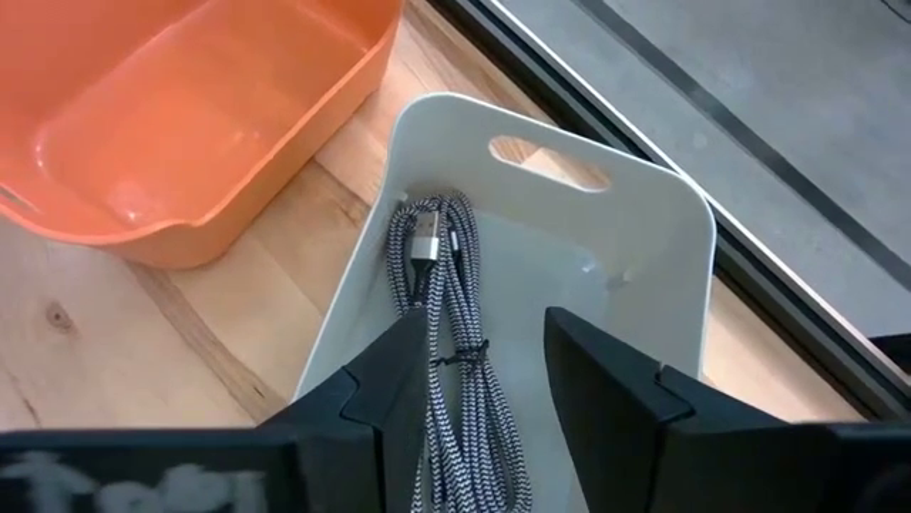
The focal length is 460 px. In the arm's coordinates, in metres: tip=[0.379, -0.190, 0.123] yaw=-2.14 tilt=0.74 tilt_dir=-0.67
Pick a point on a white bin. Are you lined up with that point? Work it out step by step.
White bin: at (627, 271)
Spot straight below the gripper: (453, 385)
Error right in the image ≈ 0.089 m
Error up in the image ≈ 0.057 m
Image right, in the arm's axes = (cos(yaw), sin(yaw)) = (cos(-2.14), sin(-2.14)) = (-0.539, -0.842)
Image up, in the arm's axes = (-sin(yaw), cos(yaw)) = (0.842, -0.539)
Move = error right × image right + error up × image up = 0.089 × (-0.539, -0.842) + 0.057 × (0.842, -0.539) = (0.000, -0.106) m
Target = tip + move = (0.379, -0.190) + (0.000, -0.106) = (0.379, -0.296) m
Distance to move = √(0.000² + (-0.106)²) = 0.106 m
Lined up (within 0.02 m)? 0.106 ≥ 0.02, so no
